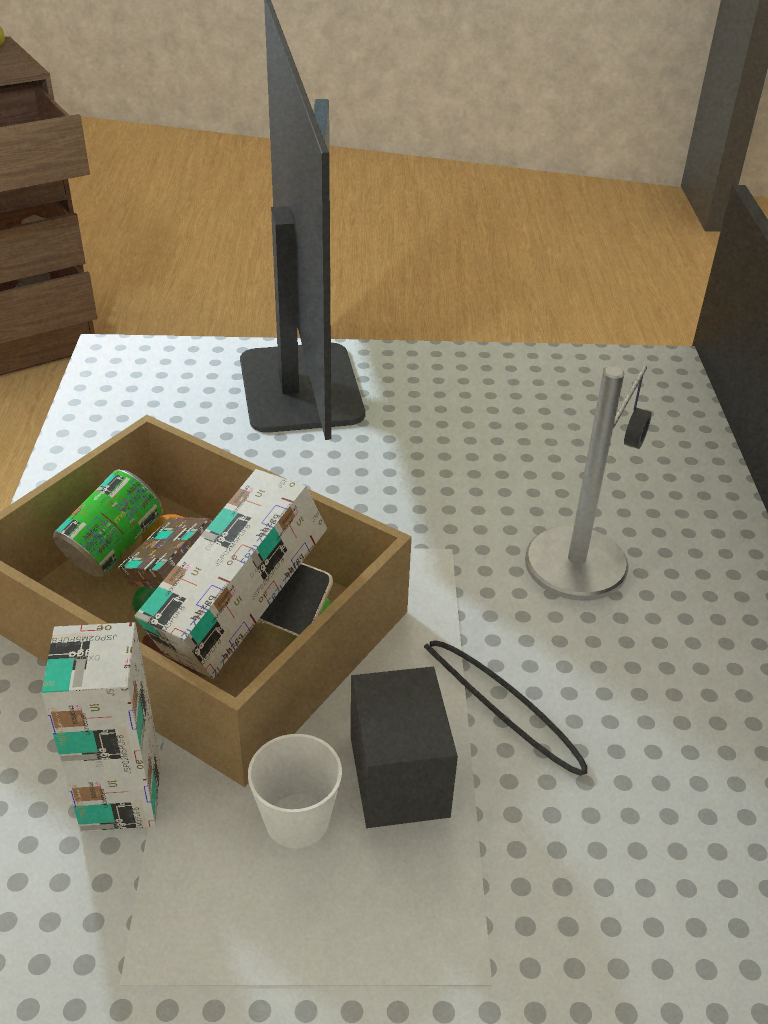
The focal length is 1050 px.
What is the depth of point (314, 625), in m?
1.066
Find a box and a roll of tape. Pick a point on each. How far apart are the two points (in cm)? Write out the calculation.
Box: at (232, 572), depth ≈ 105.4 cm
Roll of tape: at (637, 428), depth ≈ 133.1 cm
Offset across the image ≈ 50.0 cm
Depth offset = 133.1 − 105.4 = 27.7 cm
Total distance = √(offset across the image² + depth offset²) = √(50.0² + 27.7²) = 57.2 cm
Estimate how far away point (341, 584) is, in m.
1.277
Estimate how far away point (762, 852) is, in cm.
101.8
